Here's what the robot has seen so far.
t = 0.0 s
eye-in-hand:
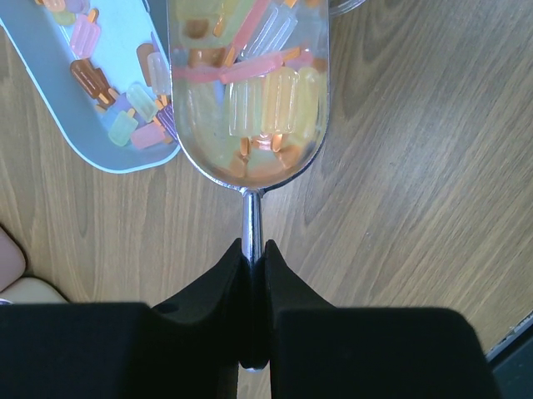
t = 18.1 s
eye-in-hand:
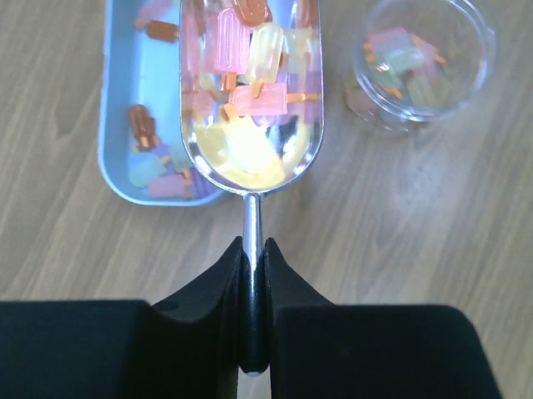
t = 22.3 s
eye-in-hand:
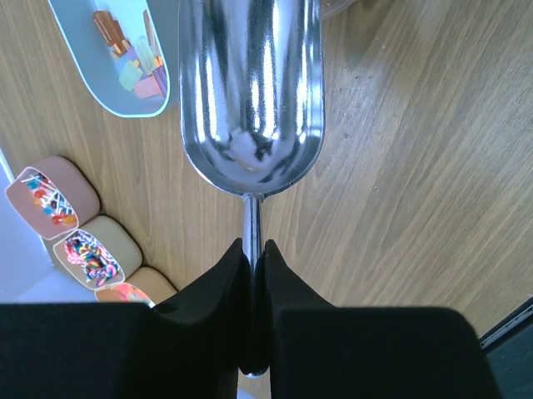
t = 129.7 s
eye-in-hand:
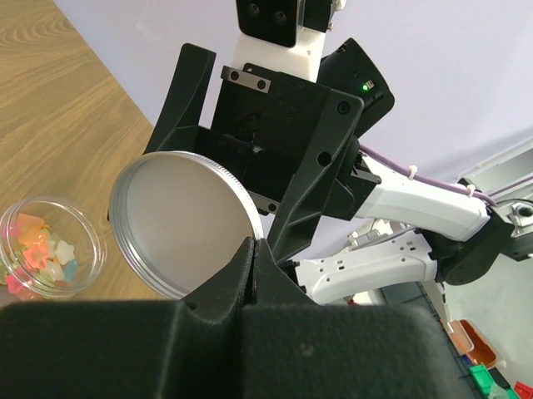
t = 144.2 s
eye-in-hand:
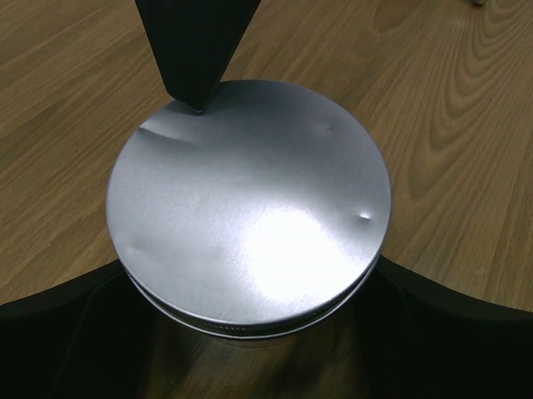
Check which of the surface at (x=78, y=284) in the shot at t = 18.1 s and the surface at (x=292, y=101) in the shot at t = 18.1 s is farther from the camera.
surface at (x=78, y=284) in the shot at t = 18.1 s
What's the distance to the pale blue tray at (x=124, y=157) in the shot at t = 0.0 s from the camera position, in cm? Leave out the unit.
24.5
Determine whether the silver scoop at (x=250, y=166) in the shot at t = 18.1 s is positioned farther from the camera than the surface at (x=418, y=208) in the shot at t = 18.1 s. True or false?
false
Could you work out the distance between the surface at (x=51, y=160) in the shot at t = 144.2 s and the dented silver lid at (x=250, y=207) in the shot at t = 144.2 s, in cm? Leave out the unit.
14.9
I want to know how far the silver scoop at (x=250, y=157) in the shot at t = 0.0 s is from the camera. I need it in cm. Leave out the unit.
12.2
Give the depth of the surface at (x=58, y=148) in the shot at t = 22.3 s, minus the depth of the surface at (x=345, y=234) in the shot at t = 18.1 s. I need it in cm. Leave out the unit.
19.5
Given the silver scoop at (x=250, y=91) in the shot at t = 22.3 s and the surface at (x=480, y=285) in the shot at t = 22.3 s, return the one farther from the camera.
surface at (x=480, y=285) in the shot at t = 22.3 s
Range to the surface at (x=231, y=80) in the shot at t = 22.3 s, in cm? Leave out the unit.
11.6
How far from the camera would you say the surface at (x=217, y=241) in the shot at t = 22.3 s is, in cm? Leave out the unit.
39.1
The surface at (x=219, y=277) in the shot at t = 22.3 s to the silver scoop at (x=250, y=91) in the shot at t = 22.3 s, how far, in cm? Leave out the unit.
6.6
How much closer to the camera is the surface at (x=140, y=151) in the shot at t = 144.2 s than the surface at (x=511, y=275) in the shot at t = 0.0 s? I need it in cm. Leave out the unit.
13.9
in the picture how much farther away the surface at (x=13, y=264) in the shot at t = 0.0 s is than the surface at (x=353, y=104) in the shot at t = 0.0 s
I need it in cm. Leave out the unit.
15.5
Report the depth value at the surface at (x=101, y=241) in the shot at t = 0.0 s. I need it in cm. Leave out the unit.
33.6
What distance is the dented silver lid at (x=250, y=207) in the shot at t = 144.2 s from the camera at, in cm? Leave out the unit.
8.9
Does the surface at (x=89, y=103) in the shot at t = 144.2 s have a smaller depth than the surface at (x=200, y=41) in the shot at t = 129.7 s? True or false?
true
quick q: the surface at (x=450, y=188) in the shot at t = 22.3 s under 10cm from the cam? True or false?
false
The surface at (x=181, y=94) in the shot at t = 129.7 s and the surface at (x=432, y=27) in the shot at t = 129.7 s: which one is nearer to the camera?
surface at (x=181, y=94) in the shot at t = 129.7 s
